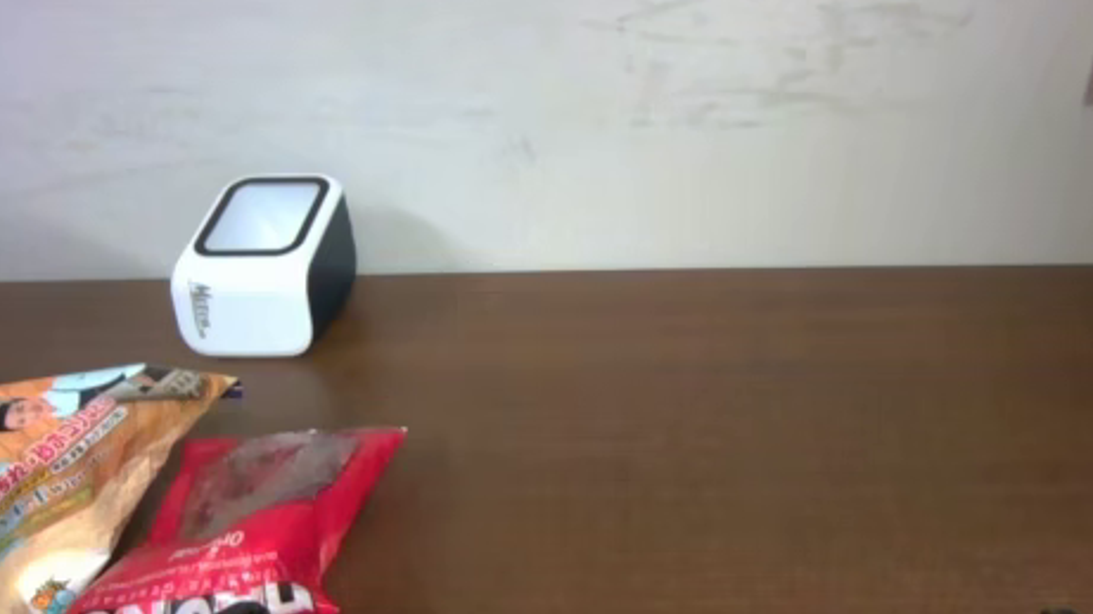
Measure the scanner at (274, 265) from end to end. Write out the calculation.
Actual size: about 11.6 cm
Edge pixels: (176, 265), (356, 265)
Apparent size = 356 - 176 = 180 px
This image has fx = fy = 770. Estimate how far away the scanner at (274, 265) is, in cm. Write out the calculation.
Distance from the camera = focal length * actual size / apparent size = 770 * 11.6 / 180 = 49.6 cm
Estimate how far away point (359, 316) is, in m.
0.561
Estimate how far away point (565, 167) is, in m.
0.591
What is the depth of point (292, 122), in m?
0.572
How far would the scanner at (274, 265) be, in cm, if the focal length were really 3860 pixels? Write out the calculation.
Distance from the camera = focal length * actual size / apparent size = 3860 * 11.6 / 180 = 248.8 cm
